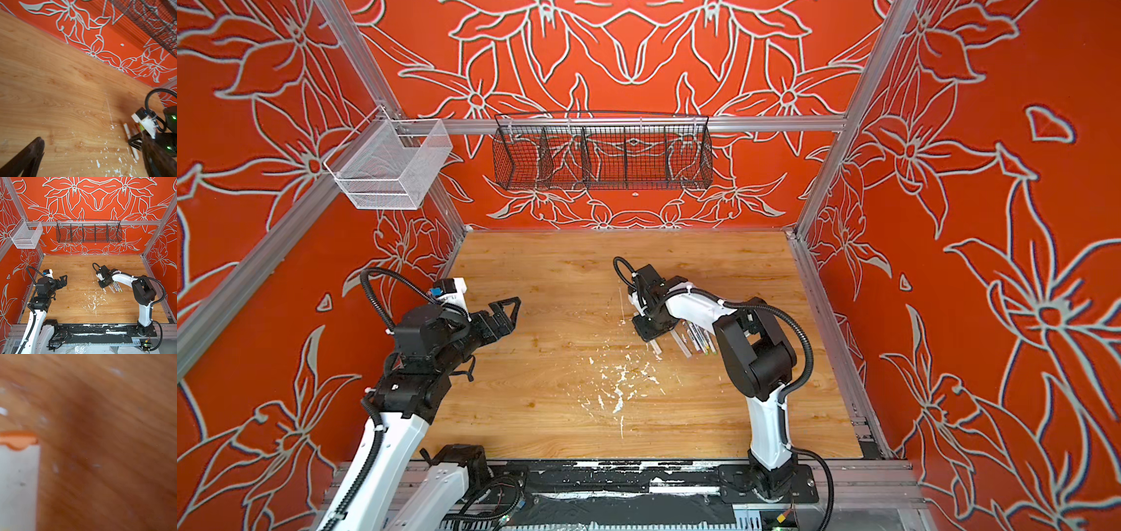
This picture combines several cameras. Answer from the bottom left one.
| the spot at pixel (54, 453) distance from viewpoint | 9.6 cm. |
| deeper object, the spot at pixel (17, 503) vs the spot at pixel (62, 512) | The spot at pixel (62, 512). |
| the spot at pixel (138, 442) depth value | 10.4 cm. |
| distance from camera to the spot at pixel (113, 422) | 10.1 cm. |
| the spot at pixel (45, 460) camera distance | 9.6 cm. |
